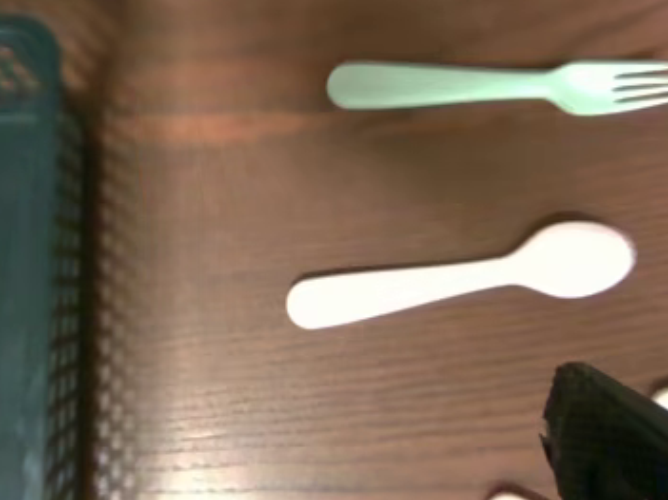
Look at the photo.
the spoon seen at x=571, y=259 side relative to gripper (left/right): right
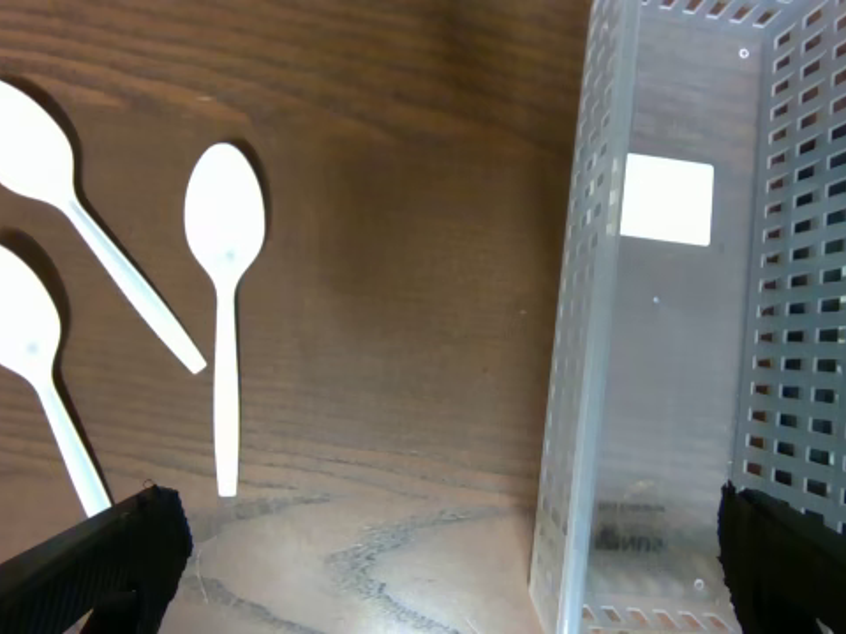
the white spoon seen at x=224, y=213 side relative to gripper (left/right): left
